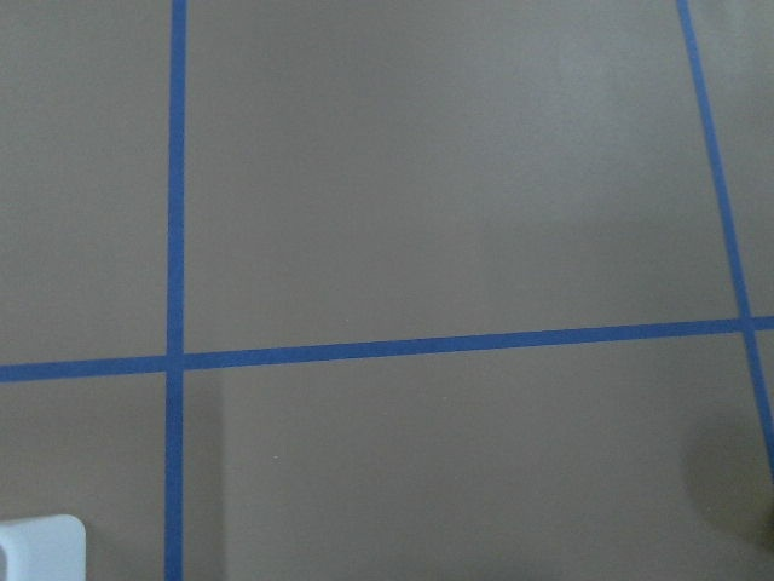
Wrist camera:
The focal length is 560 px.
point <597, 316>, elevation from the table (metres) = 0.00
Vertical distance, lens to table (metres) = 0.38
